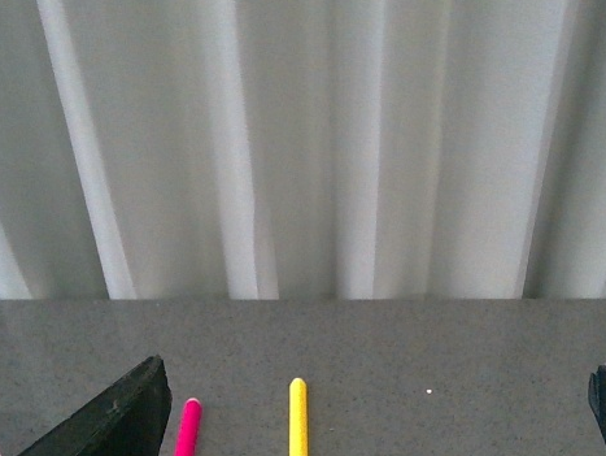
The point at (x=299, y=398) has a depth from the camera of 18.2 inches.
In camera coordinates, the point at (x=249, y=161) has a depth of 22.1 inches.
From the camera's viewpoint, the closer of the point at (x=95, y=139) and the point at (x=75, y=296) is the point at (x=95, y=139).
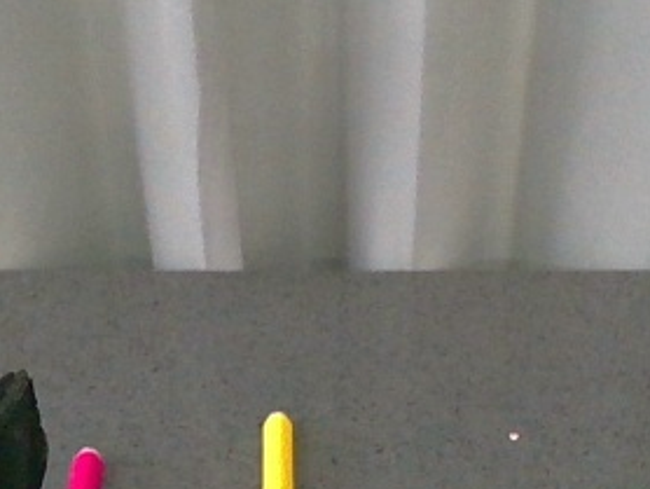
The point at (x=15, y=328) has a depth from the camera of 23.8 inches.
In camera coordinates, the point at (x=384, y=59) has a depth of 22.3 inches.
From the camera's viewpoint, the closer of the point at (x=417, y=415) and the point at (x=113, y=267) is the point at (x=417, y=415).
